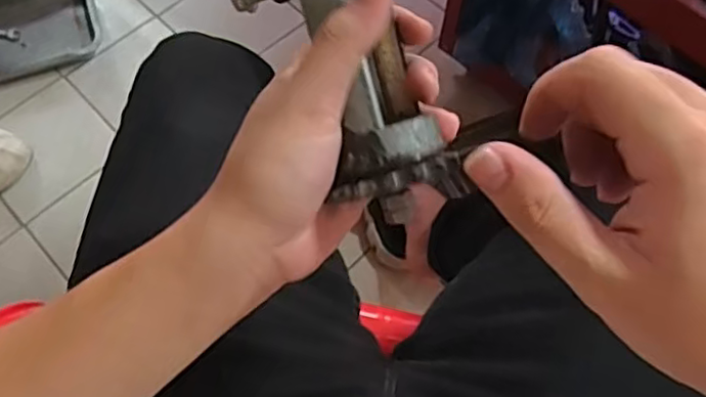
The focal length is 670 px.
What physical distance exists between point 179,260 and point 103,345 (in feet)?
0.168

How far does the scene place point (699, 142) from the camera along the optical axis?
0.619 feet

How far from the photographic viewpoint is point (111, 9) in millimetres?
1150

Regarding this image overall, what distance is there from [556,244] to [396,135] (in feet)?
0.259

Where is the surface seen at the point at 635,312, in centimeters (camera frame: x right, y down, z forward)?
(8.4, 3.3, 20.4)

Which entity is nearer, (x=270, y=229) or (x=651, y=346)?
(x=651, y=346)

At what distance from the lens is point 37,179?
103.5 cm

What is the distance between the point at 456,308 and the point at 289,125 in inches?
12.19

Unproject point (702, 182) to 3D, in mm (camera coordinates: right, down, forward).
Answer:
(97, -5, 188)

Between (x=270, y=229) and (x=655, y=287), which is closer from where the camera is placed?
(x=655, y=287)

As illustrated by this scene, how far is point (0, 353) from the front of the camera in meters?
0.276

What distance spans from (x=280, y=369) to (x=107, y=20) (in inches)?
36.13

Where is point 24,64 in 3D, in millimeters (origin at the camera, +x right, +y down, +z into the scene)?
(-567, -232, 1121)

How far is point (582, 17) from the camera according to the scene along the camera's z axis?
98.2 centimetres

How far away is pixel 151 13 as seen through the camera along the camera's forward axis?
1.176 meters

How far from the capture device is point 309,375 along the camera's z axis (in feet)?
1.401

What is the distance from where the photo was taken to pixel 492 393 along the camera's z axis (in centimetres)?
42.9

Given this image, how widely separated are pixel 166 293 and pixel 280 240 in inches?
1.92

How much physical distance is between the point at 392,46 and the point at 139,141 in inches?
12.95

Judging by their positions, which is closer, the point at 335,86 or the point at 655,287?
the point at 655,287

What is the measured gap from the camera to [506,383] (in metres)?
0.440
